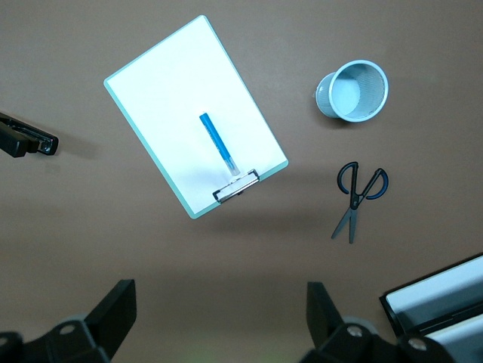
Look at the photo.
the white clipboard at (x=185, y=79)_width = 22.1cm.
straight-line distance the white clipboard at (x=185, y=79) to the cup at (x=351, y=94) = 30.2cm.
